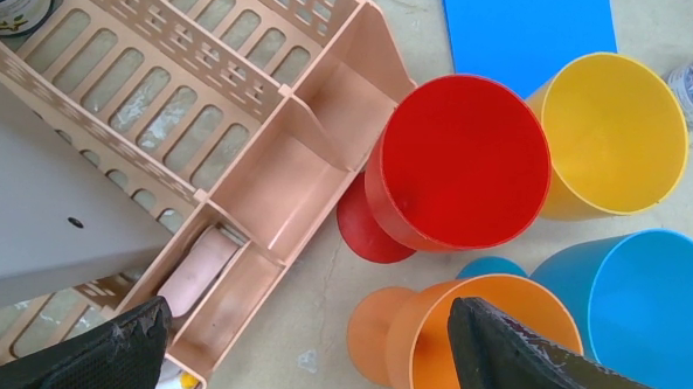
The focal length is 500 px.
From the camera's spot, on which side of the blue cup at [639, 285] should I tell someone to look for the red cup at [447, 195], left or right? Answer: left
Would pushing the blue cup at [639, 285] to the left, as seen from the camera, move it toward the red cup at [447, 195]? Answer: yes
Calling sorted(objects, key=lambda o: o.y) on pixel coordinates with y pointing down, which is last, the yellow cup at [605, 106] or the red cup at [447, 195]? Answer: the red cup
